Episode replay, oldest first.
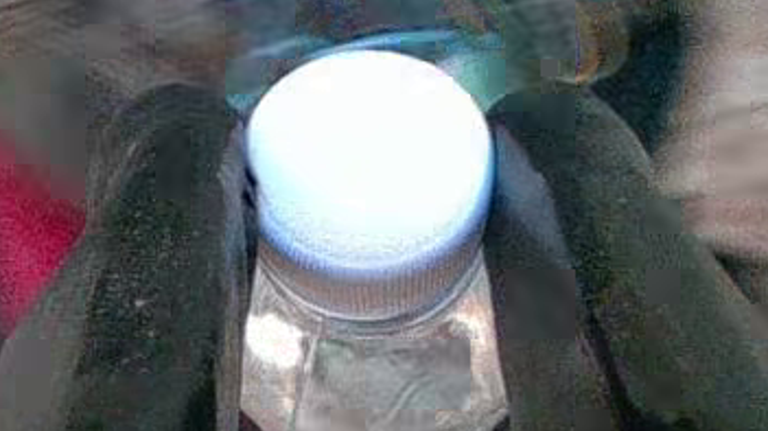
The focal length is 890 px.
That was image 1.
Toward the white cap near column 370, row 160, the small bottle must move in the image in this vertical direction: up.
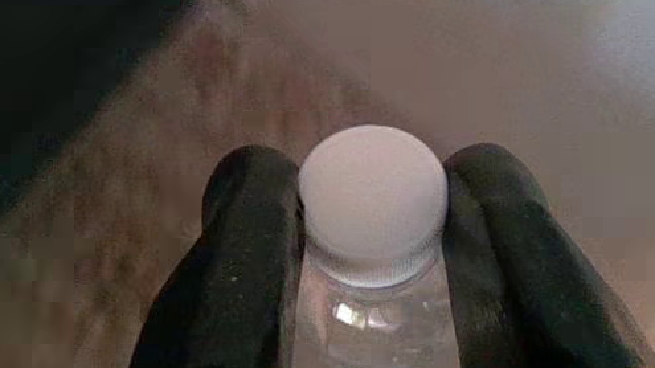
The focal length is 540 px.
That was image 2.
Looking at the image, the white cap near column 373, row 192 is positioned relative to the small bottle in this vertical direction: up.
